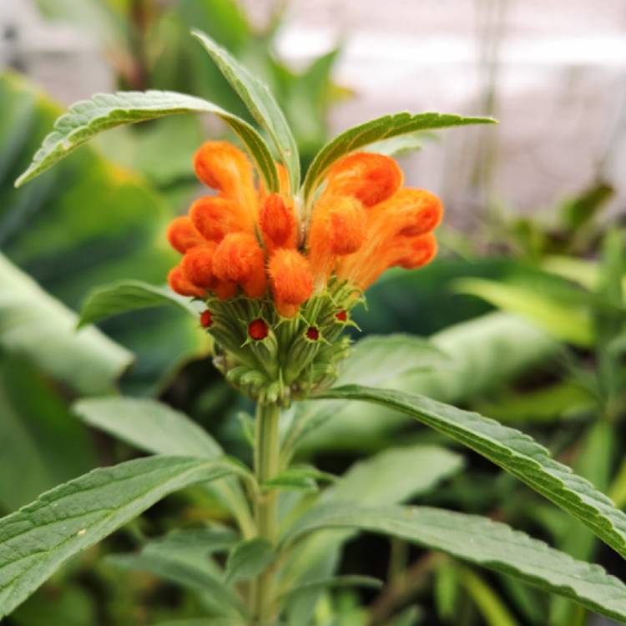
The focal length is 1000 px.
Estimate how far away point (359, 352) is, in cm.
21.8
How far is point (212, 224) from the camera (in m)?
0.18
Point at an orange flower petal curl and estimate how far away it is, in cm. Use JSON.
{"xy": [229, 175], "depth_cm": 18.7}
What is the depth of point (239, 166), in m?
0.19
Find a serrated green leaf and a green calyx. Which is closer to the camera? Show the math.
Serrated green leaf: pixel (138, 113), depth ≈ 15.3 cm
Green calyx: pixel (281, 344), depth ≈ 18.6 cm
Comparison: 15.3 < 18.6
Closer to the camera: serrated green leaf
